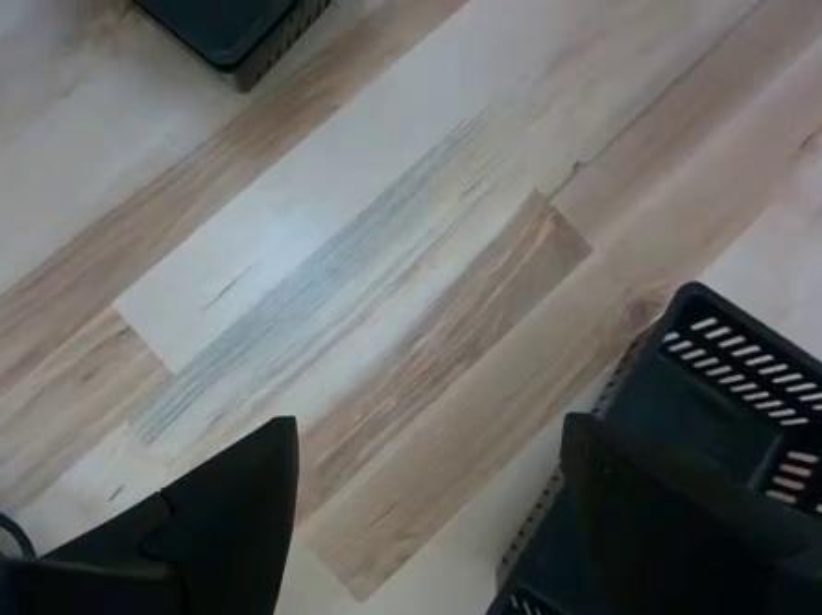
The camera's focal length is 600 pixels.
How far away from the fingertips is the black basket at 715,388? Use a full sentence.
The Euclidean distance from the gripper fingertips to the black basket at 715,388 is 0.231 meters.

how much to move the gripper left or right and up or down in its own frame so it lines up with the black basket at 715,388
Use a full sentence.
In the gripper frame, pointing the fingers straight at the black basket at 715,388 calls for a shift of 0.151 meters to the right and 0.064 meters down.

